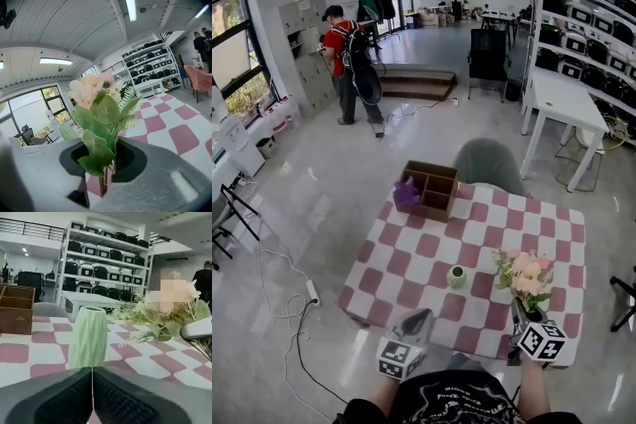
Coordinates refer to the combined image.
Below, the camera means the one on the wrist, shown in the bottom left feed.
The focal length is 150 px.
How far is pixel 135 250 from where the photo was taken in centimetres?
329.2

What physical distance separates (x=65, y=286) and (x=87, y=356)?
2.681 metres

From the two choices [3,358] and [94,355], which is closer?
[94,355]

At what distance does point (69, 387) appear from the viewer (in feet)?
0.280

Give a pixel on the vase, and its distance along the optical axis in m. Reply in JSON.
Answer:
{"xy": [89, 338], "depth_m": 0.204}

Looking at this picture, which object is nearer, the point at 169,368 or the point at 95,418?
the point at 95,418

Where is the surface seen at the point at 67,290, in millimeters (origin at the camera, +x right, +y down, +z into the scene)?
(-725, -512, 2741)

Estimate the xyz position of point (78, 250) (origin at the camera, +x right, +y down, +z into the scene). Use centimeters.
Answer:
(-49.8, -122.2, 256.2)

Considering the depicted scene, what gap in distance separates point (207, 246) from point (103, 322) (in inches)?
221.23

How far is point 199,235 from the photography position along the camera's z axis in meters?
3.828

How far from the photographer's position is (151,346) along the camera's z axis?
0.453m

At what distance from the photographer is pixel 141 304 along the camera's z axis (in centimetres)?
29.3

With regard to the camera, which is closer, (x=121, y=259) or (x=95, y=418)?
(x=95, y=418)

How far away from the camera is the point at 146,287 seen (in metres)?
3.509

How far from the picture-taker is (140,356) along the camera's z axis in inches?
14.79

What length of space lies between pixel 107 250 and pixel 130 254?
63.0 cm

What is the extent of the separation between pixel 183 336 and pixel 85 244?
277.6 centimetres

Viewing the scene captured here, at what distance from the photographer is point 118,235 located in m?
2.895

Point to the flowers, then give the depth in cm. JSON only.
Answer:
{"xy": [156, 322], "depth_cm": 28.7}
